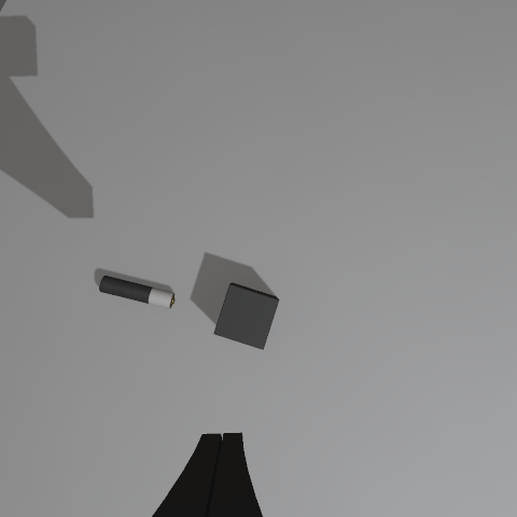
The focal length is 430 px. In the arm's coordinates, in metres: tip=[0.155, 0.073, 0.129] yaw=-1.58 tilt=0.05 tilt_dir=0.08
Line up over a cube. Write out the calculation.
Cube: pixel (247, 316)
Spot straight below the gripper: (238, 359)
Offset right in the picture ~ 0.007 m
Offset up in the picture ~ 0.030 m
Picture right, in the arm's axes = (cos(yaw), sin(yaw)) = (cos(-1.58), sin(-1.58)) = (-0.009, -1.000)
Picture up, in the arm's axes = (-sin(yaw), cos(yaw)) = (1.000, -0.009)
Move = offset right * picture right + offset up * picture up = 0.007 * (-0.009, -1.000) + 0.030 * (1.000, -0.009) = (0.030, -0.007) m
Goal = tip + move = (0.155, 0.073) + (0.030, -0.007) = (0.185, 0.066) m
Length of the move = sqrt(0.030**2 + (-0.007)**2) = 0.031 m
Lined up before the move (within 0.02 m)? 0.031 >= 0.02, so no
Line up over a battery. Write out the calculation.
Battery: pixel (137, 292)
Spot straight below the gripper: (238, 359)
Offset right in the picture ~ -0.059 m
Offset up in the picture ~ 0.043 m
Picture right, in the arm's axes = (cos(yaw), sin(yaw)) = (cos(-1.58), sin(-1.58)) = (-0.009, -1.000)
Picture up, in the arm's axes = (-sin(yaw), cos(yaw)) = (1.000, -0.009)
Move = offset right * picture right + offset up * picture up = -0.059 * (-0.009, -1.000) + 0.043 * (1.000, -0.009) = (0.044, 0.059) m
Goal = tip + move = (0.155, 0.073) + (0.044, 0.059) = (0.199, 0.132) m
Length of the move = sqrt(0.044**2 + 0.059**2) = 0.074 m
Lined up before the move (within 0.02 m)? 0.074 >= 0.02, so no
